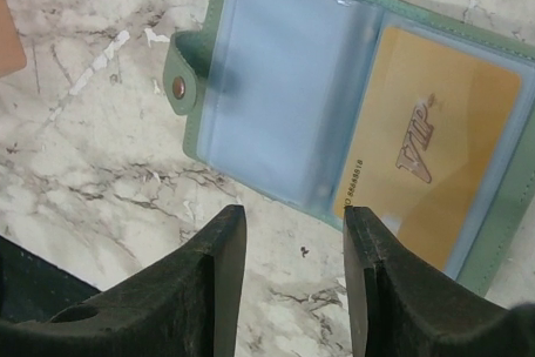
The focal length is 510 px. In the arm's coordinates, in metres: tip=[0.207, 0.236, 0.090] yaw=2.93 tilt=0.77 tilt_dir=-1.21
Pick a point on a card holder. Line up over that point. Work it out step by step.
Card holder: pixel (358, 102)
Spot straight below the gripper: (376, 161)
Error right in the image ≈ -0.009 m
Error up in the image ≈ 0.024 m
Image right, in the arm's axes = (cos(yaw), sin(yaw)) = (cos(2.93), sin(2.93)) = (-0.978, 0.210)
Image up, in the arm's axes = (-sin(yaw), cos(yaw)) = (-0.210, -0.978)
Move = error right × image right + error up × image up = -0.009 × (-0.978, 0.210) + 0.024 × (-0.210, -0.978) = (0.004, -0.025) m
New position = tip + move = (0.207, 0.236) + (0.004, -0.025) = (0.211, 0.211) m
Length of the move = √(0.004² + (-0.025)²) = 0.025 m
Lined up already (within 0.02 m)? 0.025 ≥ 0.02, so no
